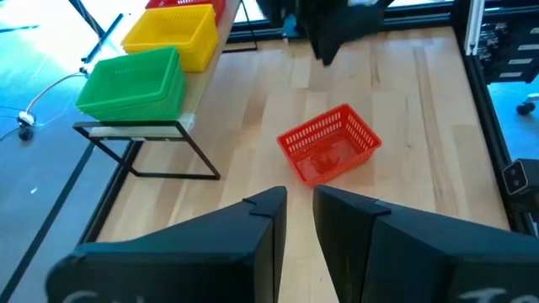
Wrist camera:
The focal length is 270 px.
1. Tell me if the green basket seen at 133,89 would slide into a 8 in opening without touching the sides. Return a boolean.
true
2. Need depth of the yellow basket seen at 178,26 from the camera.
It's about 21.3 in away.
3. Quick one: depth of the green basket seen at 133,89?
That's 19.6 in.
